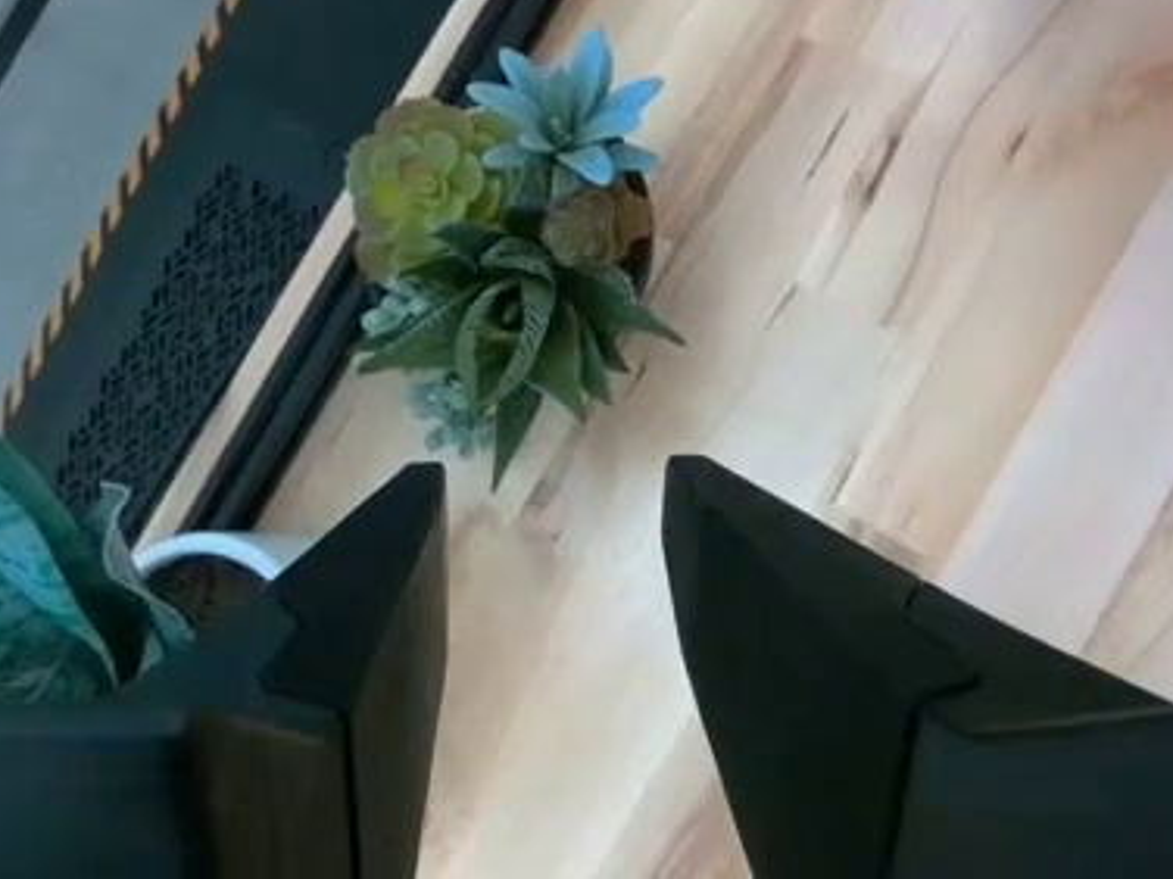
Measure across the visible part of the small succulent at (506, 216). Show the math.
Actual size ≈ 10.8 cm
Opposite edges: (495, 81), (525, 438)
Size in pixels = √((525 − 495)² + (438 − 81)²) = 358 px
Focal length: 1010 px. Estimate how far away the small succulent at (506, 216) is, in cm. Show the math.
Depth = focal length × actual size / size in pixels = 1010 × 10.8 / 358 = 30.5 cm
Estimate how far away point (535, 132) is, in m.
0.306
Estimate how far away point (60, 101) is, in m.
1.679
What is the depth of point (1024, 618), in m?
0.312
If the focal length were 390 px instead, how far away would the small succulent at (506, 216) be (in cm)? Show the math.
Depth = focal length × actual size / size in pixels = 390 × 10.8 / 358 = 11.8 cm
